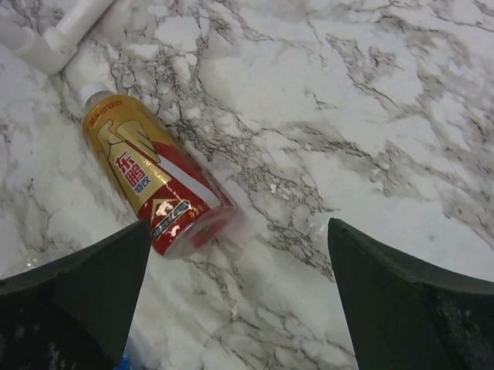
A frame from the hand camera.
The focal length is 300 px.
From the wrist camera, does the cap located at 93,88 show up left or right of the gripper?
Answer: left
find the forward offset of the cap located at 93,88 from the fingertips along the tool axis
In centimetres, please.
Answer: 17.1
